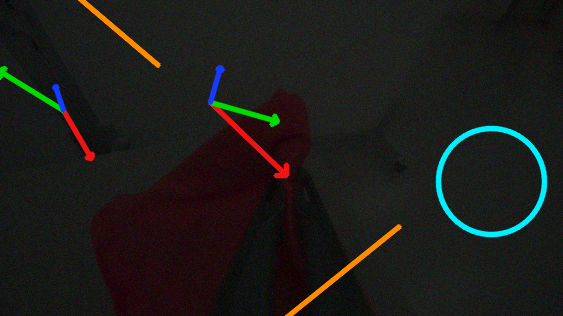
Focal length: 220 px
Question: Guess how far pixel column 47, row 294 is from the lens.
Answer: ~19.4 cm

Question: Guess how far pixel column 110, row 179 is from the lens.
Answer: ~28.9 cm

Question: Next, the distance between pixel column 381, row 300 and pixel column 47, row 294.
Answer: ~34.5 cm

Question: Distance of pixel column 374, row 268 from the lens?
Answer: ~26.6 cm

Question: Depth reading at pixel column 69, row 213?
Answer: ~25.0 cm

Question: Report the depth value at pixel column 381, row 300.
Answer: ~24.3 cm

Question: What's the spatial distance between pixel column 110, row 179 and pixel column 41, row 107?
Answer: ~34.8 cm

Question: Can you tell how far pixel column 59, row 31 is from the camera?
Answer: ~36.6 cm

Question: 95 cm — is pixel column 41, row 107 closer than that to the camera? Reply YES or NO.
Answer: YES

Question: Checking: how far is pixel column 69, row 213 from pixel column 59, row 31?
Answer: ~35.0 cm

